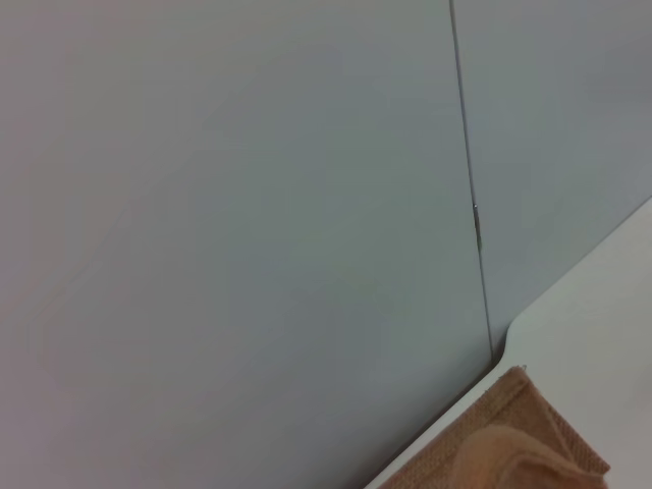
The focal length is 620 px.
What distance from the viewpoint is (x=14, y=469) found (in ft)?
1.057

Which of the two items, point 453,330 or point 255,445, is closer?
point 255,445

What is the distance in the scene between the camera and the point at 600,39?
50.3 centimetres

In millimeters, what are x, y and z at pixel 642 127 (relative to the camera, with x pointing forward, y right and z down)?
(599, 309, -114)

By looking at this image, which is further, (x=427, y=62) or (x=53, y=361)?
(x=427, y=62)

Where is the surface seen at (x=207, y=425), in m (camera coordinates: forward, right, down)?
(0.395, -0.071, 0.113)

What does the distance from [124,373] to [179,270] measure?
64 mm

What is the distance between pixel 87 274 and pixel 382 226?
20.0cm

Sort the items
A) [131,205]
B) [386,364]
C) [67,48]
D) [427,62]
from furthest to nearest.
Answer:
[386,364]
[427,62]
[131,205]
[67,48]

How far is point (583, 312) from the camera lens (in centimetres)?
57.1

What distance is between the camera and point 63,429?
33.1 cm

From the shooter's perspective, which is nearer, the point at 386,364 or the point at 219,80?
the point at 219,80

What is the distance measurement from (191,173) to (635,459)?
1.227 feet

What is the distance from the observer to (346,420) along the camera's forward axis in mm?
485

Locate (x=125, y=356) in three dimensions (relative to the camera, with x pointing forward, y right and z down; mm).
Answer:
(338, -104, 59)

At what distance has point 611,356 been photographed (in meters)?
0.526

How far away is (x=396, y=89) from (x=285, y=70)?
8.5 centimetres

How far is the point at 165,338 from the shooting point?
34.9cm

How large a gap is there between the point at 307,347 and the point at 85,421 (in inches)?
5.85

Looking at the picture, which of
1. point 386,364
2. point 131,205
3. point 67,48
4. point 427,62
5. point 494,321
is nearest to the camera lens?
point 67,48

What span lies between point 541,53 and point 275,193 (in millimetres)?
244

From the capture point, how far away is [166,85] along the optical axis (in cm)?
29.6

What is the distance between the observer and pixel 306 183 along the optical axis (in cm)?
37.0
